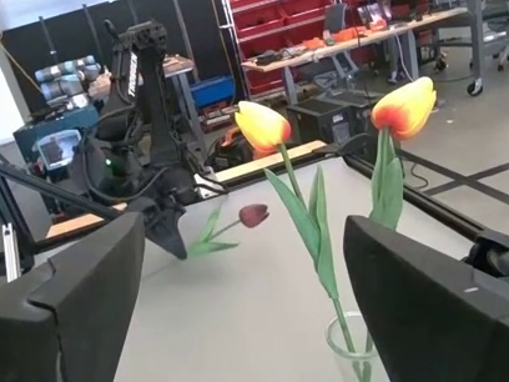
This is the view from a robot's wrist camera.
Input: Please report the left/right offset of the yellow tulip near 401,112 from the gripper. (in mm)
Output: 113 millimeters right
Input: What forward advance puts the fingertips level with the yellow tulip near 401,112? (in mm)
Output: 160 millimeters
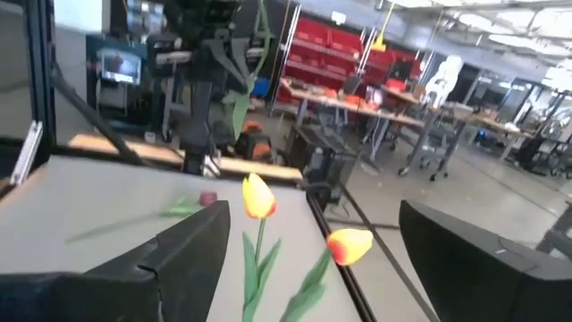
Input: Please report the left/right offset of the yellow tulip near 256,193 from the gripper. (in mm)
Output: 43 millimeters left
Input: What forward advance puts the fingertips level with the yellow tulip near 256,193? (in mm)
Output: 180 millimeters
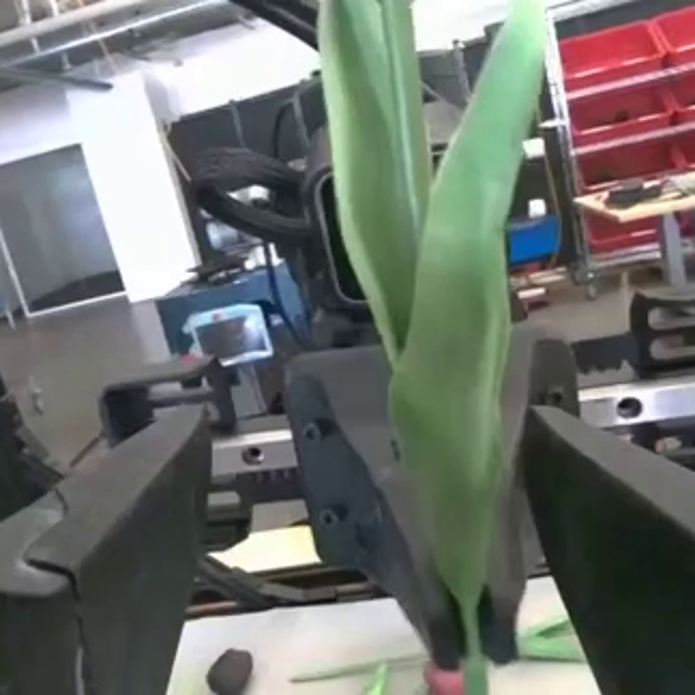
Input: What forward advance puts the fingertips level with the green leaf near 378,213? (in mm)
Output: 6 millimeters
